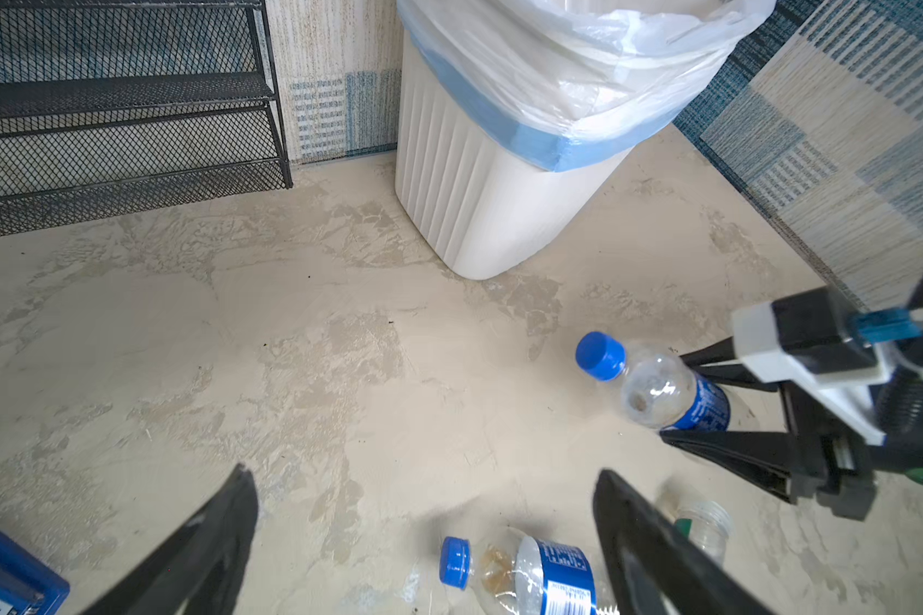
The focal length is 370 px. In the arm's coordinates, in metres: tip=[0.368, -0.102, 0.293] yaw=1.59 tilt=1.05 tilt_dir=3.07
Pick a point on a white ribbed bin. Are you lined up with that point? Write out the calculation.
White ribbed bin: pixel (487, 207)
Going straight down, the gripper lands at: (372, 519)
Gap right in the picture ≈ 0.082 m
Gap up in the picture ≈ 0.224 m
Picture right, in the arm's axes = (cos(yaw), sin(yaw)) = (cos(1.59), sin(1.59)) = (-0.019, 1.000)
Picture up, in the arm's axes = (-sin(yaw), cos(yaw)) = (-1.000, -0.019)
Move = gap right · picture right + gap up · picture up = 0.082 · (-0.019, 1.000) + 0.224 · (-1.000, -0.019) = (-0.226, 0.078) m
Target = tip + move = (0.368, -0.102) + (-0.226, 0.078) = (0.142, -0.024) m
Length of the move = √((-0.226)² + 0.078²) = 0.239 m
Lined up (within 0.02 m)? 0.239 ≥ 0.02, so no
